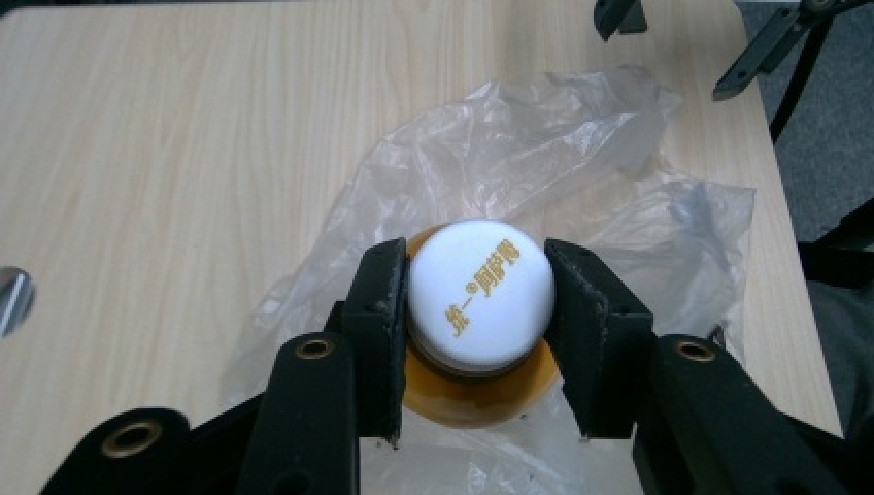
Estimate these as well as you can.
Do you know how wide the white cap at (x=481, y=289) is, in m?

0.030 m

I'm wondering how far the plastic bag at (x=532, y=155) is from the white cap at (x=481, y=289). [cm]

21.1 cm

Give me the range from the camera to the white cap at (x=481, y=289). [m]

0.091 m

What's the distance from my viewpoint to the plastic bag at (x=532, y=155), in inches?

11.2 in

